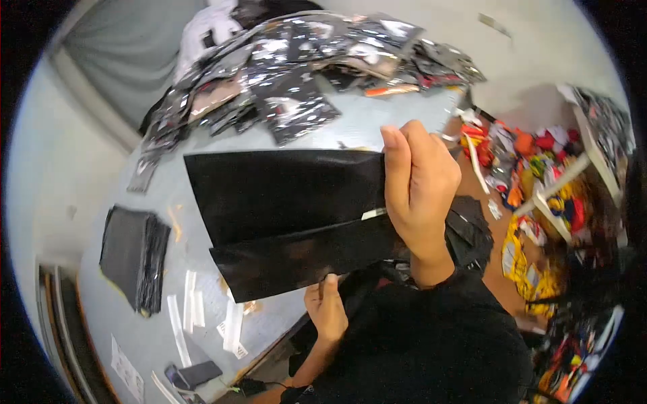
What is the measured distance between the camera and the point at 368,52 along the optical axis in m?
0.504

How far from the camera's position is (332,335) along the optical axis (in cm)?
25.3

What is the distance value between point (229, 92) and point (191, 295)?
0.590 m

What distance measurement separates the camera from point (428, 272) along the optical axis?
10.72 inches

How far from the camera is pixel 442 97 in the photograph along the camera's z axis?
0.541m

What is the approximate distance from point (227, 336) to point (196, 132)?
665 millimetres

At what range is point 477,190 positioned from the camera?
105.9cm

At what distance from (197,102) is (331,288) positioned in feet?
2.250

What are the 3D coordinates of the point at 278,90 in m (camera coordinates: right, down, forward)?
(-0.147, -0.347, 0.563)

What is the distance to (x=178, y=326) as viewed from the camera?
383 millimetres

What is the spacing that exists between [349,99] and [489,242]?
38.24 inches

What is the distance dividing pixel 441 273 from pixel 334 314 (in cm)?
17.3

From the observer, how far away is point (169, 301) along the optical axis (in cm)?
41.7

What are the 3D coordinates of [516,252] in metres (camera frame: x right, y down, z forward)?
(1.167, 0.306, 0.831)

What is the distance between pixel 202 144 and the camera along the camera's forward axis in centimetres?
62.4

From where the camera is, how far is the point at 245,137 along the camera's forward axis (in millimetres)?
579

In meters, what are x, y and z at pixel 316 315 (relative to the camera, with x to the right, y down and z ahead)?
(-0.013, 0.157, 0.256)
